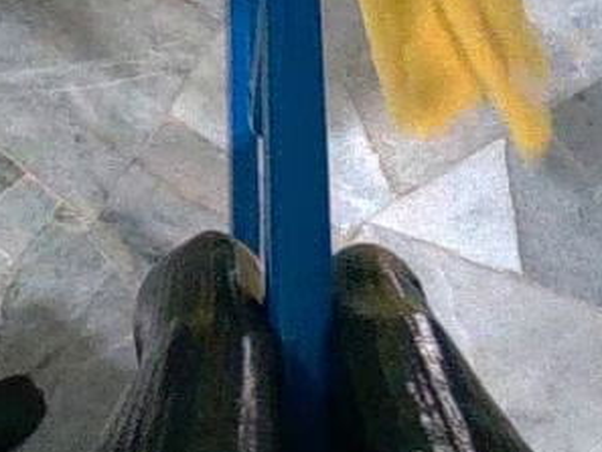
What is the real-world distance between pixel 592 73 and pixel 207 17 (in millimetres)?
437

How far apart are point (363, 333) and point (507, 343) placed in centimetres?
77.7

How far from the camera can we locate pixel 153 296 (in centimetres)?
8.0

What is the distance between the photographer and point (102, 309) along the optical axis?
83.3 cm

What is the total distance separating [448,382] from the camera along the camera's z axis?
0.225 ft

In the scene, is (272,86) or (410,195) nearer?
(272,86)

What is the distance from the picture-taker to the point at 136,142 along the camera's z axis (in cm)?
90.8

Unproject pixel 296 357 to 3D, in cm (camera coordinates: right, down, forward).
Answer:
(0.0, 1.2, 7.5)

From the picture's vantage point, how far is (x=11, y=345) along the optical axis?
32.17 inches

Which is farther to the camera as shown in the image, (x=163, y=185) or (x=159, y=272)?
(x=163, y=185)

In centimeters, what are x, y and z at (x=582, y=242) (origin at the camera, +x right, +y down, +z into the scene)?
(28.2, 1.7, 86.0)

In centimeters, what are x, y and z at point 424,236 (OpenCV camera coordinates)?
(12.5, 1.1, 86.2)

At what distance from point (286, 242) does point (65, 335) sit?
789 mm

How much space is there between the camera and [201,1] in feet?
3.218

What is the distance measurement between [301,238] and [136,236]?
31.65 inches

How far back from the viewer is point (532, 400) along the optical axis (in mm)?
797

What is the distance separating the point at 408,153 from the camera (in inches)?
35.37

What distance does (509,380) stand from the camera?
2.641ft

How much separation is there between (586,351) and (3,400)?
562 mm

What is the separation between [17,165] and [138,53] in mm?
193

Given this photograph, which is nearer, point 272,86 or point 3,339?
point 272,86
